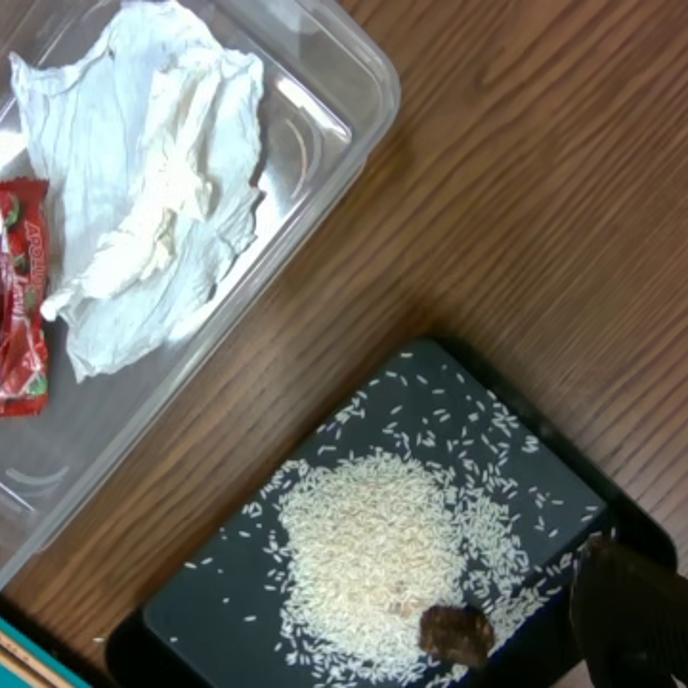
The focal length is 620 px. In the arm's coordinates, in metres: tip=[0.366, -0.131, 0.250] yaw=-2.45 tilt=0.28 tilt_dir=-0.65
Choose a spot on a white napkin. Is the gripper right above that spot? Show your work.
White napkin: at (140, 115)
Where the gripper would land: (305, 333)
Error right in the image ≈ -0.088 m
Error up in the image ≈ 0.116 m
Image right, in the arm's axes = (cos(yaw), sin(yaw)) = (cos(-2.45), sin(-2.45)) = (-0.770, -0.638)
Image up, in the arm's axes = (-sin(yaw), cos(yaw)) = (0.638, -0.770)
Move = error right × image right + error up × image up = -0.088 × (-0.770, -0.638) + 0.116 × (0.638, -0.770) = (0.142, -0.033) m
Target = tip + move = (0.366, -0.131) + (0.142, -0.033) = (0.508, -0.164) m
Length of the move = √(0.142² + (-0.033)²) = 0.146 m
Lined up (within 0.02 m)? 0.146 ≥ 0.02, so no
